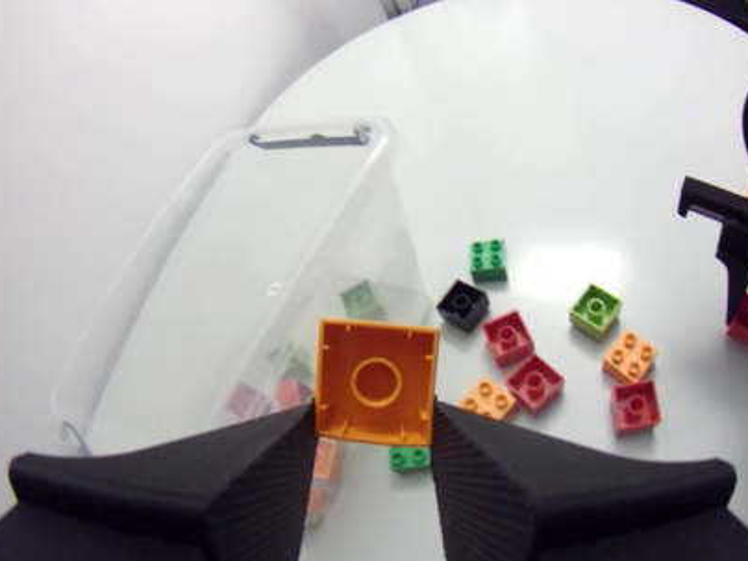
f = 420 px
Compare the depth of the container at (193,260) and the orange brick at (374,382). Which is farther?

I think the container.

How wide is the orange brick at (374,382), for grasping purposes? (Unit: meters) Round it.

Something like 0.03 meters.

